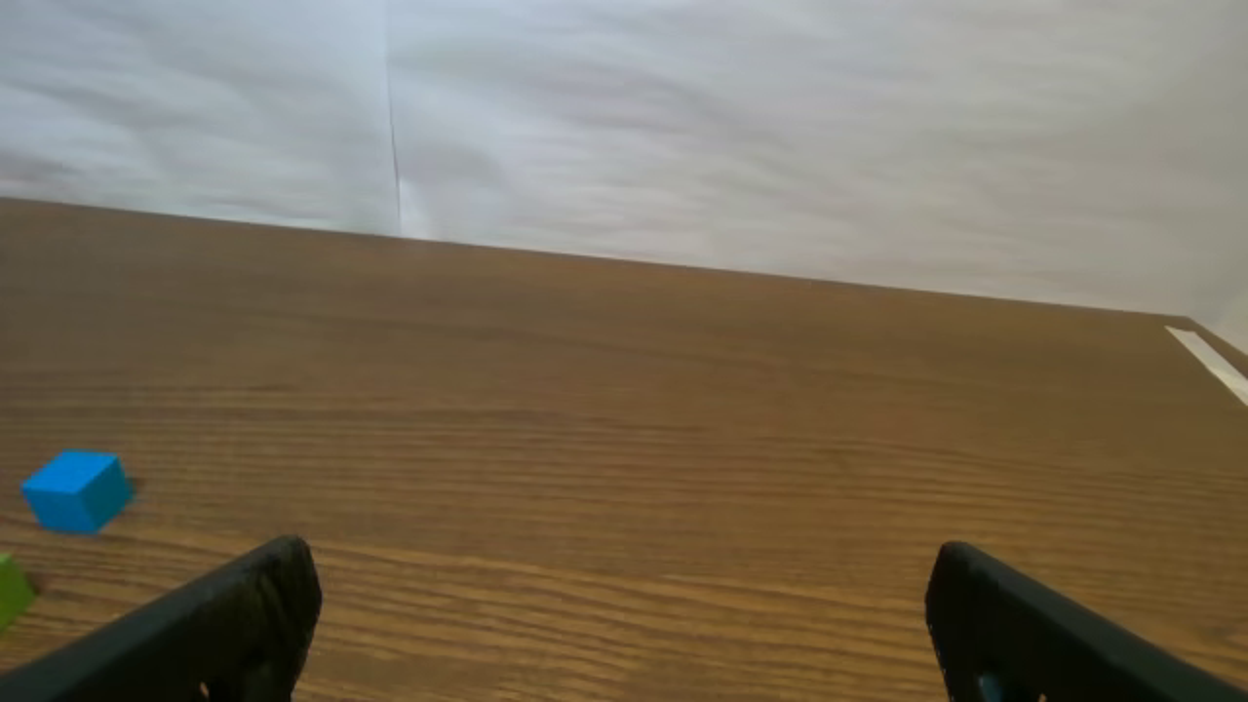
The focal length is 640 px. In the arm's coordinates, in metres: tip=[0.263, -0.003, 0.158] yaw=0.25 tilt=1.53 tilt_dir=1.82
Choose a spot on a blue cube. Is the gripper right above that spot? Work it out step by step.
Blue cube: pixel (80, 486)
Going straight down, the gripper lands: below the image
Offset right in the image ≈ -0.242 m
Offset up in the image ≈ 0.147 m
Image right, in the arm's axes = (cos(yaw), sin(yaw)) = (cos(0.25), sin(0.25)) = (0.969, 0.247)
Image up, in the arm's axes = (-sin(yaw), cos(yaw)) = (-0.247, 0.969)
Move = offset right × image right + offset up × image up = -0.242 × (0.969, 0.247) + 0.147 × (-0.247, 0.969) = (-0.271, 0.083) m
Goal = tip + move = (0.263, -0.003) + (-0.271, 0.083) = (-0.008, 0.080) m
Length of the move = √((-0.271)² + 0.083²) = 0.283 m
Lined up (within 0.02 m)? 0.283 ≥ 0.02, so no
